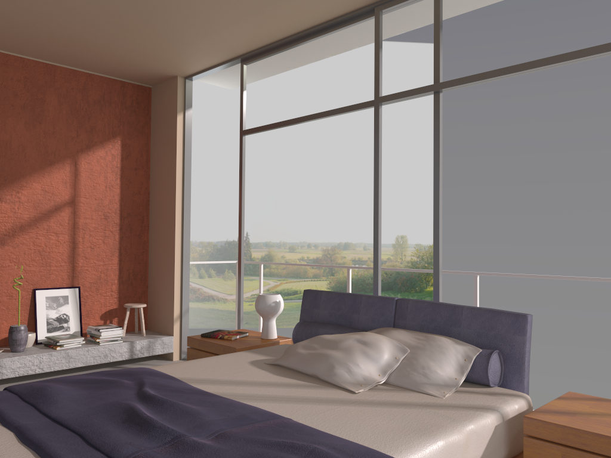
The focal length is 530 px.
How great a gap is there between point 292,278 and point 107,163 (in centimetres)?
1731

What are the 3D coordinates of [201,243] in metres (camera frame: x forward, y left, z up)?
(22.56, 4.44, -0.62)

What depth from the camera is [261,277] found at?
6.14m

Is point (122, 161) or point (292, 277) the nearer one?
point (122, 161)

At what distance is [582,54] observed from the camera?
301cm

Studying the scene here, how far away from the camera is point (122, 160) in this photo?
602cm

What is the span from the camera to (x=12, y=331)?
485cm

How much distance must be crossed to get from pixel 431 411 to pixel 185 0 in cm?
343

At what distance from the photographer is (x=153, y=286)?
614cm

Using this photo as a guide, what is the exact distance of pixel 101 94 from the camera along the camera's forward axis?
5.86 meters

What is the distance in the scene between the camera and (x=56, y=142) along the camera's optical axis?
5517mm

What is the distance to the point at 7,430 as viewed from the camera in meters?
2.04

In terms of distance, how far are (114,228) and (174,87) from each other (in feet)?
5.66

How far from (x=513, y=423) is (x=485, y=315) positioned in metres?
0.66

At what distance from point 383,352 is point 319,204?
20326mm

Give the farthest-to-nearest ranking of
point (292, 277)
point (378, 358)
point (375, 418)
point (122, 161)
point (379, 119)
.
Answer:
1. point (292, 277)
2. point (122, 161)
3. point (379, 119)
4. point (378, 358)
5. point (375, 418)

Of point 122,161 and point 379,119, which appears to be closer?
point 379,119

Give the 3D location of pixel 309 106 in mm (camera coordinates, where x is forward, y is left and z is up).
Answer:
(23167, -170, 5368)

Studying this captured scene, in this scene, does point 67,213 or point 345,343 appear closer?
point 345,343

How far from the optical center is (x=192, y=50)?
5127 mm

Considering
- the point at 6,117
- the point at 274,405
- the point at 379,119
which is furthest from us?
the point at 6,117

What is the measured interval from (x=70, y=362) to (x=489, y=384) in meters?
3.96

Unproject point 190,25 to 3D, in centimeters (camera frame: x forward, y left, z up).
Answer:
(452, 99, 174)
